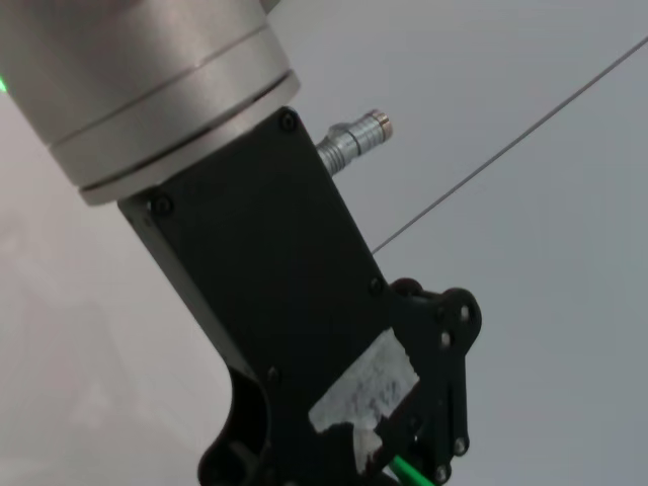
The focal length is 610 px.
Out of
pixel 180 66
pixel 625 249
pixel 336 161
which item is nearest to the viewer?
pixel 180 66

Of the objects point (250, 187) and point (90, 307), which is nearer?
point (250, 187)

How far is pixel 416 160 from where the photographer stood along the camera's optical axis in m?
0.538

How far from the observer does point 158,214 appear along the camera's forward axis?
0.442ft

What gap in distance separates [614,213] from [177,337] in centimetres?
30.4

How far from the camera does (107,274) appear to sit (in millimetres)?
358

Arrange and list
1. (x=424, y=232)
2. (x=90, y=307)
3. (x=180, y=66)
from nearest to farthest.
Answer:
(x=180, y=66) < (x=90, y=307) < (x=424, y=232)

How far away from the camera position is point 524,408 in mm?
424

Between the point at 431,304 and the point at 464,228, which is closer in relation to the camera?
the point at 431,304

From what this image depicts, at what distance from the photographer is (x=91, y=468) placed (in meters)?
0.302

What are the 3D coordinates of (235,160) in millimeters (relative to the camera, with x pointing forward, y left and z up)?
(142, 22, 20)

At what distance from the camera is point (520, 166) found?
18.82 inches

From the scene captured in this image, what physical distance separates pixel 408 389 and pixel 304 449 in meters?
0.036

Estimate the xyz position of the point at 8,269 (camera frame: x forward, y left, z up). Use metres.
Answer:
(0.329, 0.171, -0.014)

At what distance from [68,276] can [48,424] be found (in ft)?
0.273

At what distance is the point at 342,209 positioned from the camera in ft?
0.523

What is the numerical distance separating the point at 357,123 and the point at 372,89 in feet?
1.432

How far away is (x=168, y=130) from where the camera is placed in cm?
12.6

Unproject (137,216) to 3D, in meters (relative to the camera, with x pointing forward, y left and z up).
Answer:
(0.143, 0.045, 0.007)

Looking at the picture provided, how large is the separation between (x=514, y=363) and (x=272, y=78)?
354 millimetres

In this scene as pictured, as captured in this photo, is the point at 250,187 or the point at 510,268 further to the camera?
the point at 510,268

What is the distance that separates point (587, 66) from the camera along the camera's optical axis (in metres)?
0.466

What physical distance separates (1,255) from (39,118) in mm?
234
